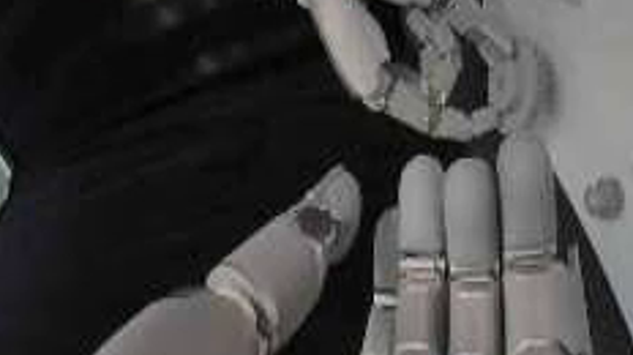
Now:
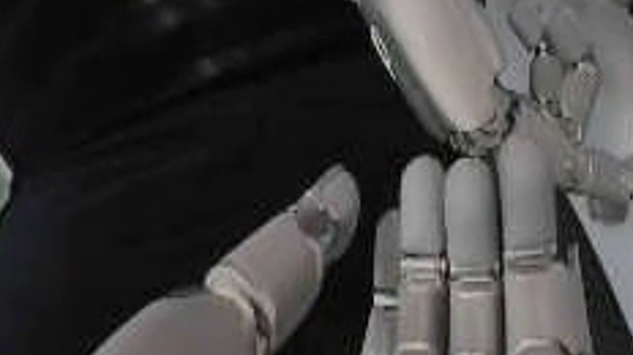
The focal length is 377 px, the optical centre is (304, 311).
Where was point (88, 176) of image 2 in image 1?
[88, 174]
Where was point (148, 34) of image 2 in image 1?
[147, 32]
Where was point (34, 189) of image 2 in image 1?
[33, 187]
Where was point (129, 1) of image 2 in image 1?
[128, 0]
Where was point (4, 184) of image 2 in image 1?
[3, 182]
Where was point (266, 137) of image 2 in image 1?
[265, 135]
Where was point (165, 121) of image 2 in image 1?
[164, 119]
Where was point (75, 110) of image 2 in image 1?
[74, 109]
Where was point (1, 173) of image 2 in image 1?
[0, 171]
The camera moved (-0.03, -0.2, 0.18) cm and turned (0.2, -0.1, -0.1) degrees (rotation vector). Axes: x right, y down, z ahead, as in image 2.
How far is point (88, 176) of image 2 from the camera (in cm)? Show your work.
Same point in image 1: (88, 174)
Lens distortion: too large to triangulate
Depth ≈ 127.9 cm
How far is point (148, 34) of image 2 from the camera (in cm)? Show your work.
Same point in image 1: (147, 32)
Lens distortion: too large to triangulate
Depth ≈ 114.1 cm
